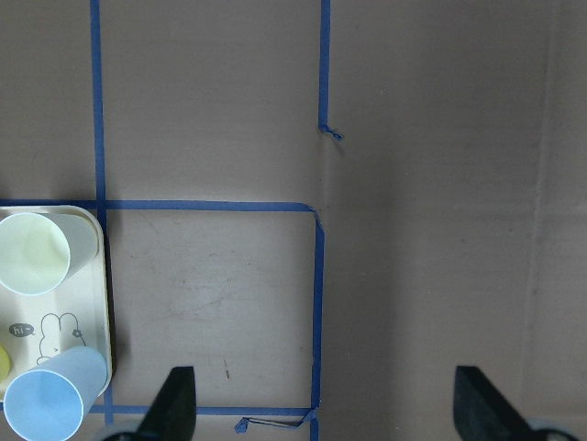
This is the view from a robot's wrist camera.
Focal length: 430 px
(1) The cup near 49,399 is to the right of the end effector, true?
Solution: no
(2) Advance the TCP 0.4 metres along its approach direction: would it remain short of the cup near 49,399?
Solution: no
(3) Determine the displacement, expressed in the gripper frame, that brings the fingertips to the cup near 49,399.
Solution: 0.279 metres left, 0.165 metres down, 0.277 metres forward
